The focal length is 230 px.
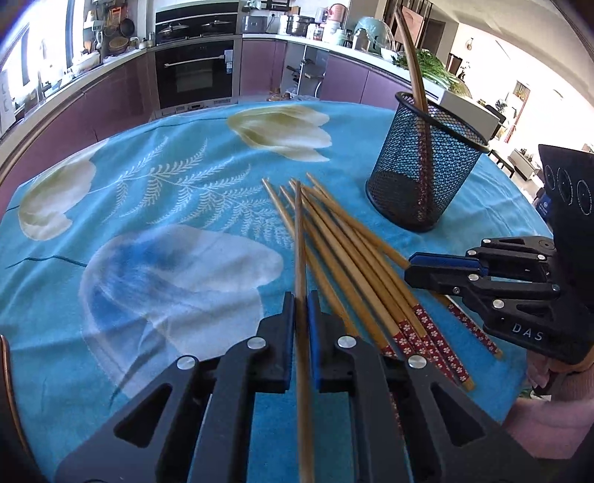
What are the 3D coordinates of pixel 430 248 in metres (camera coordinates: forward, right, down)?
(0.174, 0.113, 0.007)

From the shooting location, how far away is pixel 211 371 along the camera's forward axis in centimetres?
6.8

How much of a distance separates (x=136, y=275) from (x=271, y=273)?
0.091 meters

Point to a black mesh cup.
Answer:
[423, 167]

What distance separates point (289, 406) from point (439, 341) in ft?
0.338

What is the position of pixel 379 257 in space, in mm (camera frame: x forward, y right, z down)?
(156, 57, 13)

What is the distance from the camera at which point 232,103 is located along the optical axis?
6.554 feet

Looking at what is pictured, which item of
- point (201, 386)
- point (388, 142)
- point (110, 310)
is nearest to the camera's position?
point (201, 386)

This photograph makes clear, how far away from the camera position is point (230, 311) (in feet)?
0.399

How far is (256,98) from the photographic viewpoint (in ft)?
6.743

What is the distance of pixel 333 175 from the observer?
0.212 meters

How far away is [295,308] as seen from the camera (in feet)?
0.365

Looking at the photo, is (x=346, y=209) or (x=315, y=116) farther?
(x=315, y=116)

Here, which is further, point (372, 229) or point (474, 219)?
point (474, 219)

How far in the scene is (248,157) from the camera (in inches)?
8.19

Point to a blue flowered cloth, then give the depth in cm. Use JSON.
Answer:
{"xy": [148, 222], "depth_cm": 14.6}

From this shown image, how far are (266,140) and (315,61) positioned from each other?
5.106 ft

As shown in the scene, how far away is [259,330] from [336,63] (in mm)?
1408

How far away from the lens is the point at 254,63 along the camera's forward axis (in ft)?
5.617
